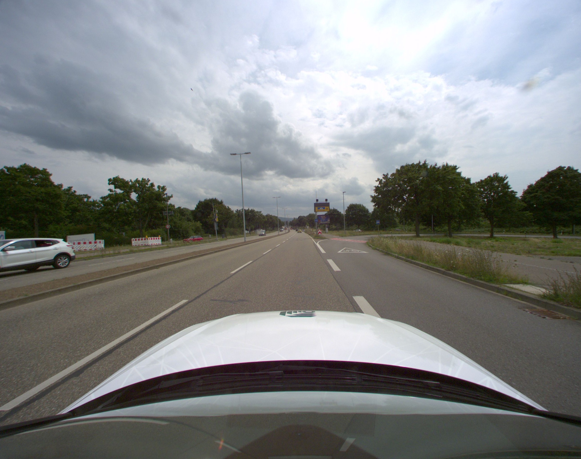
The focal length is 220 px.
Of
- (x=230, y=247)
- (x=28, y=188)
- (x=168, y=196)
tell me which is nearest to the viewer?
(x=230, y=247)

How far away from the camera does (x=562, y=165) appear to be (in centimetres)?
4131

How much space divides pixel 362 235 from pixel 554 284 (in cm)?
4229

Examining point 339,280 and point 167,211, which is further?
point 167,211

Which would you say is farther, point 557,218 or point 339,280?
point 557,218

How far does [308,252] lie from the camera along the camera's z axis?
1408 cm

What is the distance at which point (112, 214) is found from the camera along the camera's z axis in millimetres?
34162

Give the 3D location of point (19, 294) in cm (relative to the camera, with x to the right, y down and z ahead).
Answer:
(-627, 149, 495)

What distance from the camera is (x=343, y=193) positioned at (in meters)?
43.7

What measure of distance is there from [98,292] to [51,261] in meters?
8.06

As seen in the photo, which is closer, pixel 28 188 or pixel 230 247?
pixel 230 247

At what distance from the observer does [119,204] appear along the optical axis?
33445mm

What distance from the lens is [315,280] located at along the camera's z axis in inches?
251

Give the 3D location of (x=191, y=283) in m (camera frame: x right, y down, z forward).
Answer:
(-2.97, 1.57, 6.25)

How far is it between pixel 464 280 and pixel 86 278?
1114 cm

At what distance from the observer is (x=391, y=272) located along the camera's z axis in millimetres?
7285

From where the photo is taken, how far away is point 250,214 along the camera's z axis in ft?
260

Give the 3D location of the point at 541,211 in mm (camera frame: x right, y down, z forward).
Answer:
(47276, -3239, 41610)

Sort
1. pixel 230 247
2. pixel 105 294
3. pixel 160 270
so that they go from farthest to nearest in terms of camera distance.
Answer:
pixel 230 247
pixel 160 270
pixel 105 294

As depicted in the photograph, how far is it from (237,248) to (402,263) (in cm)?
1270

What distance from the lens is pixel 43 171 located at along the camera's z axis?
30.6 meters

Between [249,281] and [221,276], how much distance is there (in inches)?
59.0

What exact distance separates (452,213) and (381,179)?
40.1 feet
